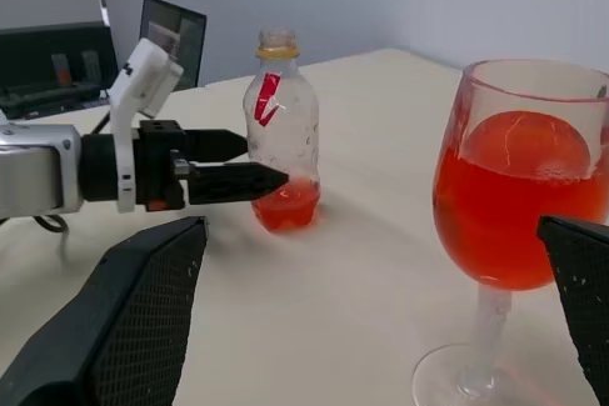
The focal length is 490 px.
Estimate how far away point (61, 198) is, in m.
0.326
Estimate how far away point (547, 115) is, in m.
0.174
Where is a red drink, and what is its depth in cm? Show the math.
Position in the image: (286, 209)
Edge pixels: (263, 223), (320, 191)
Span in the image = √((320 − 263)² + (223 − 191)²) = 65 px
True span ≈ 5.3 cm
Depth = focal length × true span ÷ span in the image = 490 × 5.3 ÷ 65 = 40.0 cm
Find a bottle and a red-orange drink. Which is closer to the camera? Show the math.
Bottle: at (281, 104), depth ≈ 35.4 cm
Red-orange drink: at (520, 166), depth ≈ 17.9 cm
Comparison: 17.9 < 35.4
Closer: red-orange drink
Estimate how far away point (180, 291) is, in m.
0.086
